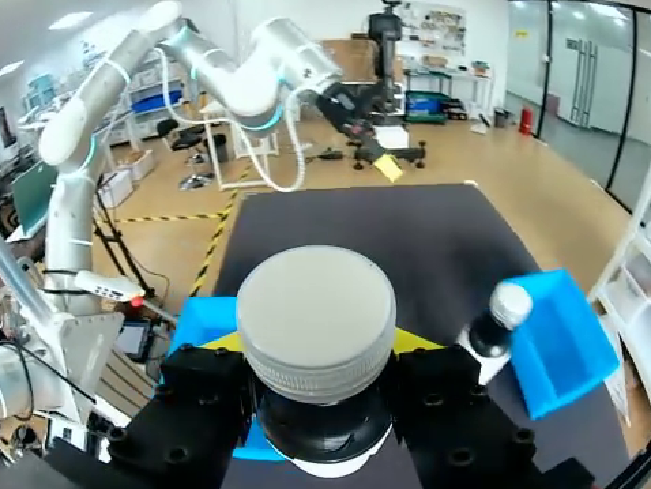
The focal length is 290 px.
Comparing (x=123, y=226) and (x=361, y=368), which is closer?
(x=361, y=368)

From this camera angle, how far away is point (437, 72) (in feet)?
11.28

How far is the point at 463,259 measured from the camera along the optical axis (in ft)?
1.81

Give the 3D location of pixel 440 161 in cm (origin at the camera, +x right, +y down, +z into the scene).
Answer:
(115.6, -82.5, 265.1)

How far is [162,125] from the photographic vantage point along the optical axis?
211.7 centimetres

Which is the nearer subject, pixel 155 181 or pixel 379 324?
pixel 379 324

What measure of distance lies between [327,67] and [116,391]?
0.79 m

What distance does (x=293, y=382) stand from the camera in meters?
0.07

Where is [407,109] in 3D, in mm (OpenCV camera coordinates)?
(1143, -1866, 3581)

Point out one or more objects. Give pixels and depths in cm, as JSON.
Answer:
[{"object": "cap", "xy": [318, 320], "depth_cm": 7.1}]

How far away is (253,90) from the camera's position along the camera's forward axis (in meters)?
0.45

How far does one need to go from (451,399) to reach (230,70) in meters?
0.65

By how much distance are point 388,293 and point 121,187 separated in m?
3.02

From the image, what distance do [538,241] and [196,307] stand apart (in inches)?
83.48

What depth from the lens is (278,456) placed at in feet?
0.90

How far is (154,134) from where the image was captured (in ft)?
11.96

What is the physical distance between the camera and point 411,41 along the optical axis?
3.38 meters

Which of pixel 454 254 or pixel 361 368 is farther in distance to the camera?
pixel 454 254
